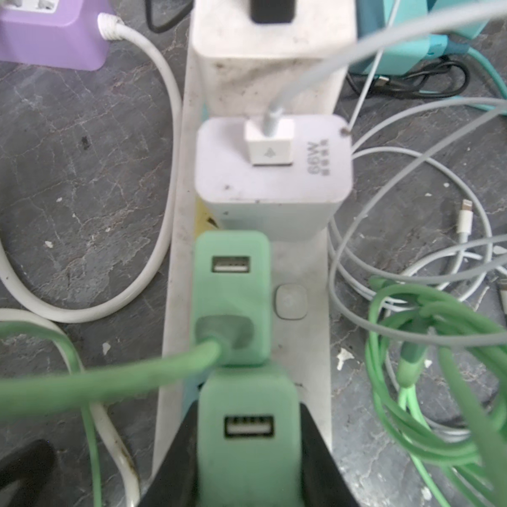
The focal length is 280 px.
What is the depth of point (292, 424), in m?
0.069
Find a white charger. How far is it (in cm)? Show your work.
Pixel: (282, 201)
Opposite edges: (194, 180), (352, 176)
Span in the image = √((352 - 194)² + (180 - 176)²) = 158 px
Real span ≈ 5.0 cm
Depth = focal length × real span / span in the image = 280 × 5.0 / 158 = 8.9 cm
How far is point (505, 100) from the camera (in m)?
0.185
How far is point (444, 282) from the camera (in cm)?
15.9
